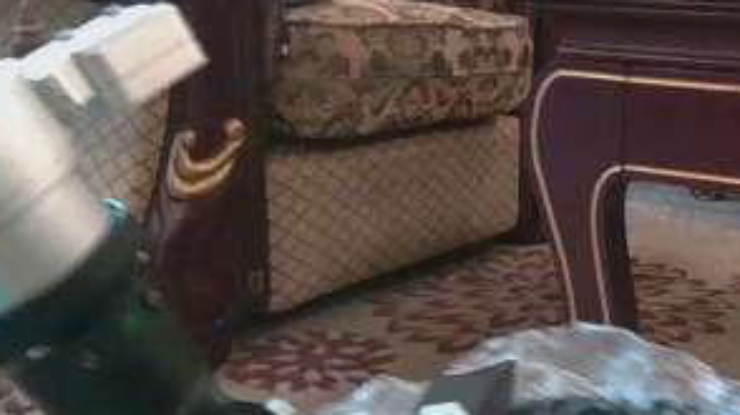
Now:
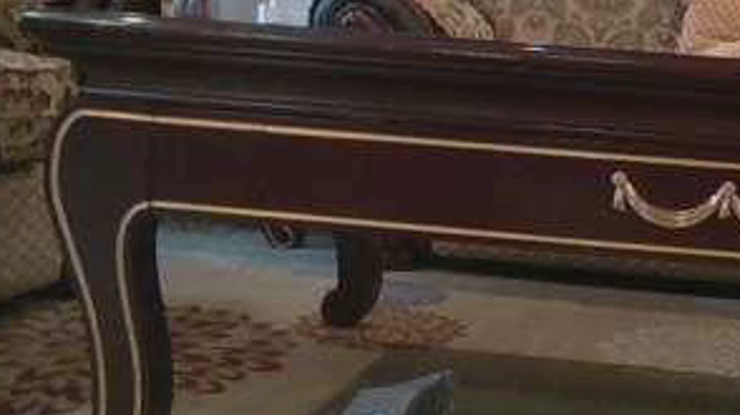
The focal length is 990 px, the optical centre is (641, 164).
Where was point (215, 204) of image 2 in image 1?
[688, 169]
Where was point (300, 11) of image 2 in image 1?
out of view
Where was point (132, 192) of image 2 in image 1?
[607, 154]
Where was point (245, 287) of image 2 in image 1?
[677, 240]
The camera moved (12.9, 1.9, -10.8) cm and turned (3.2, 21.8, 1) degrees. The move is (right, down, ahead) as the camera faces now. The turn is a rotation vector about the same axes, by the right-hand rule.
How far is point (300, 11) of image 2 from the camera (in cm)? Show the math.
In image 1: out of view, so can't triangulate
Depth: about 312.9 cm
